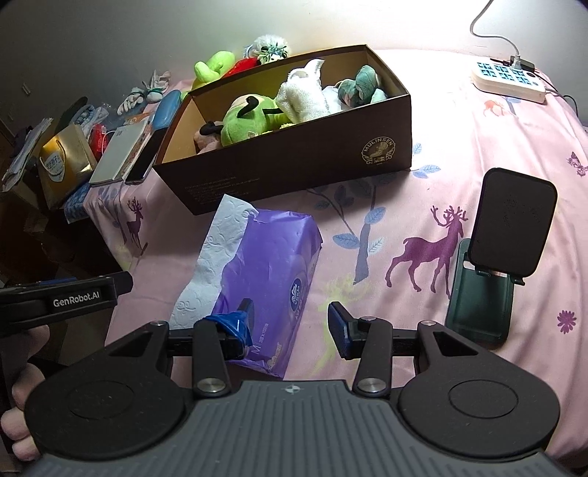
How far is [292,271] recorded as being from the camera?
237mm

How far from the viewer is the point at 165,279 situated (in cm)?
34.6

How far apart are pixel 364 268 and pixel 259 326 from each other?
128 mm

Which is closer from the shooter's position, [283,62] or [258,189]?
[258,189]

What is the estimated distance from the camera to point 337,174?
0.34 metres

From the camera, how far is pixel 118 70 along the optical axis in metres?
0.73

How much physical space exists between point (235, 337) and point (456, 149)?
38.1 centimetres

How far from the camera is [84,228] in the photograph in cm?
96.3

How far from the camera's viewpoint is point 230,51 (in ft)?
2.14

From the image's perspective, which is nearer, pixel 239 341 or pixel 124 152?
pixel 239 341

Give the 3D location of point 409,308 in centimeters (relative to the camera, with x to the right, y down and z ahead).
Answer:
(11.1, 6.7, 24.1)

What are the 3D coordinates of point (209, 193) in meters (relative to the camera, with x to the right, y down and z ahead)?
(-0.112, -0.060, 0.349)

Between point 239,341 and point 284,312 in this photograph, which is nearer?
point 239,341

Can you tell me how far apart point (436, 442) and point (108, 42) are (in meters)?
1.18

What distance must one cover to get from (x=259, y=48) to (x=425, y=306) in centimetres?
68.1

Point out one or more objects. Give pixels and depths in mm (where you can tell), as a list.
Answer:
- tissue pack (265, 271): 236 mm
- power strip (508, 80)
- box (294, 161): 312 mm
- phone stand (495, 264): 183 mm

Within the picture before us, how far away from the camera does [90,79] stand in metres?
0.76

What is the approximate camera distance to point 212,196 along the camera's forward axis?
356 millimetres
